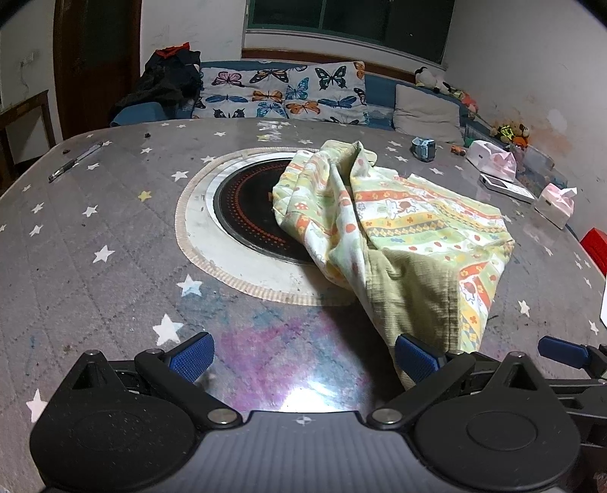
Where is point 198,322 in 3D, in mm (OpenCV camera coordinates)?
(-77, 40, 189)

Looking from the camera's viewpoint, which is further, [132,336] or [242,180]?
[242,180]

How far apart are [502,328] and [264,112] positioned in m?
1.75

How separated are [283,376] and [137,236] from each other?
0.20 m

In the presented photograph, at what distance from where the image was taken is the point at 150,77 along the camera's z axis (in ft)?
3.76

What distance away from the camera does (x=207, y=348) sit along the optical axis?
127mm

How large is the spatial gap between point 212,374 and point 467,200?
0.42m

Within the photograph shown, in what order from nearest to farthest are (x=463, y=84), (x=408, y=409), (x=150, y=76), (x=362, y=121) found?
(x=408, y=409) < (x=150, y=76) < (x=362, y=121) < (x=463, y=84)

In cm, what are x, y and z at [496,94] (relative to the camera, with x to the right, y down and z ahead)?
(164.0, -147.9, 165.5)

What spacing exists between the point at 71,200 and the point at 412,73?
8.871 ft

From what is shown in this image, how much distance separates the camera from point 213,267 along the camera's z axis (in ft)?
0.74

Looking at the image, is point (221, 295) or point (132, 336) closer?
point (132, 336)

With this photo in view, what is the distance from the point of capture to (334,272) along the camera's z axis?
0.21 meters

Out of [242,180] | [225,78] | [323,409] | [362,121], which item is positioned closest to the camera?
[323,409]

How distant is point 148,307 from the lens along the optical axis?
0.627 ft

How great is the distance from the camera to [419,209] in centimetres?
29.8

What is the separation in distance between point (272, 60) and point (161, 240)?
205.1 cm

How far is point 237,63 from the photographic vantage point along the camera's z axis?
1.52 m

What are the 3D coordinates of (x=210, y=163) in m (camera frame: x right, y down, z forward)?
(-0.136, -0.149, 0.369)

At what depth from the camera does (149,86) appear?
114.8cm

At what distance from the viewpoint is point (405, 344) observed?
126mm

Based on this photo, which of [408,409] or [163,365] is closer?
[408,409]

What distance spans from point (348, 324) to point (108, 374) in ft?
0.55
